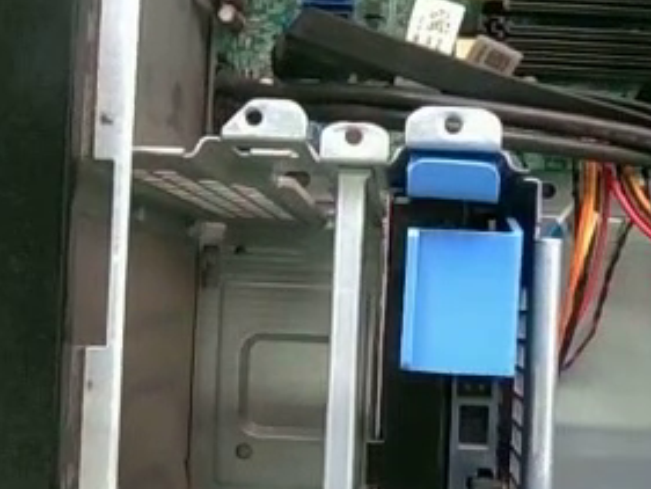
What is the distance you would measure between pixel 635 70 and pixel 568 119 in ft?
0.247

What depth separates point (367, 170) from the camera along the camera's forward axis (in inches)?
6.72

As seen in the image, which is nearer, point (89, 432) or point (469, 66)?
point (89, 432)

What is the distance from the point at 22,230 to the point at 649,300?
230mm

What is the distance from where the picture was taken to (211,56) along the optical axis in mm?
316

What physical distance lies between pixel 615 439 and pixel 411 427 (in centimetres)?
17.0

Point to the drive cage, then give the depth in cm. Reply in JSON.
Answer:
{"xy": [260, 409], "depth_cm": 32.0}

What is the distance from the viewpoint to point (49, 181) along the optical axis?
155mm

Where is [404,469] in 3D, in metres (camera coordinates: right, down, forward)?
(0.015, 0.042, 0.168)

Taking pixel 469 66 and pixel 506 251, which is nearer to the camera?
pixel 506 251

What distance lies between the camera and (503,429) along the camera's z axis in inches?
6.64

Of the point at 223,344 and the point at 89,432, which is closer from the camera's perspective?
the point at 89,432

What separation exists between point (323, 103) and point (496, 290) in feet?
0.348

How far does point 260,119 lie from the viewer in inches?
6.81

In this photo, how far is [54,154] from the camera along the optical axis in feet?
0.508

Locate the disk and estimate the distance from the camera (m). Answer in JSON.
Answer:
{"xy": [459, 302], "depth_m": 0.164}

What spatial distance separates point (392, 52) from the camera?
0.791ft

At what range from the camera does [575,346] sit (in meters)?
0.313

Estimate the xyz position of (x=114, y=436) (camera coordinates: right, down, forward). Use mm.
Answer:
(-36, 33, 160)
